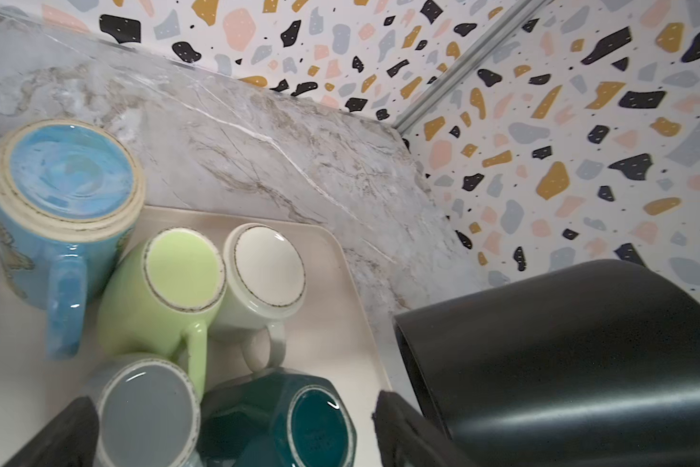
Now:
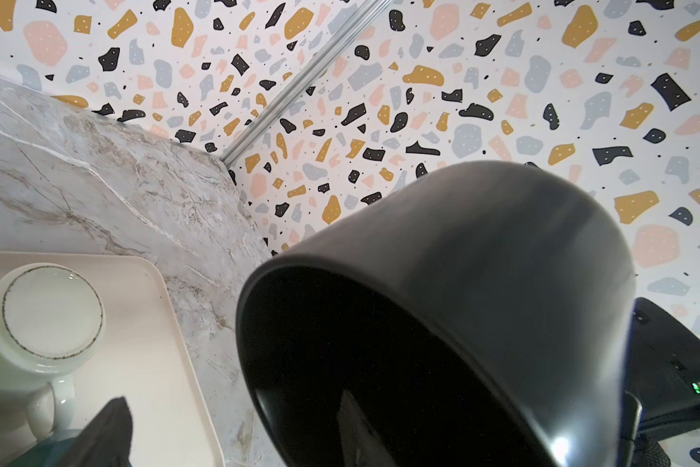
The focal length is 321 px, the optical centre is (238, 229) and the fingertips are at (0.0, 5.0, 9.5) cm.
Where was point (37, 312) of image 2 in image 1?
[258, 264]
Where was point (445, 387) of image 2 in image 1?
out of view
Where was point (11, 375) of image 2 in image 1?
[240, 313]
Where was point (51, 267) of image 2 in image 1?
[263, 227]
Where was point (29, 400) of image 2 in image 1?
[245, 338]
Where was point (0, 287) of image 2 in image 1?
[231, 240]
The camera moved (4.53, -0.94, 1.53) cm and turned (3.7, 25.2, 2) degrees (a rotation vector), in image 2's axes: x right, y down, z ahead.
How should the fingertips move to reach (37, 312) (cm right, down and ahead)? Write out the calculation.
Match in image 1: (258, 264)
Lens distortion: small
With the camera's turn undone = (258, 264) rotated by (-3.7, -25.2, -2) degrees = (112, 291)
Disparity in x = 112 - 37 = 75 px
Pixels from centre = 112 - 238 = -126 px
Depth = (focal length × move right - pixels from centre × move ahead) / disparity = (321 × 4.53 - (-126) × 1.53) / 75 = (1454.13 - (-192.78)) / 75 = 1646.91 / 75 = 22.0 cm
Right of the camera ≈ -13.8 cm
Down from the camera ≈ 5.3 cm
Offset = (right, down, depth) - fingertips = (-13.8, 5.3, 22.0) - (0.0, 5.0, 9.5) = (-13.8, 0.3, 12.5) cm
Between the fingers? no
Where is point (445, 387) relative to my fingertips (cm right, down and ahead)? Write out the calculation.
Match in image 1: out of view, so can't triangulate
Depth by eye ≈ 12.0 cm
Right of the camera ≈ 7.8 cm
Down from the camera ≈ 5.5 cm
Offset = (right, down, depth) - fingertips = (7.8, 5.5, 12.0) - (0.0, 5.0, 9.5) = (7.8, 0.5, 2.5) cm
Between the fingers? no
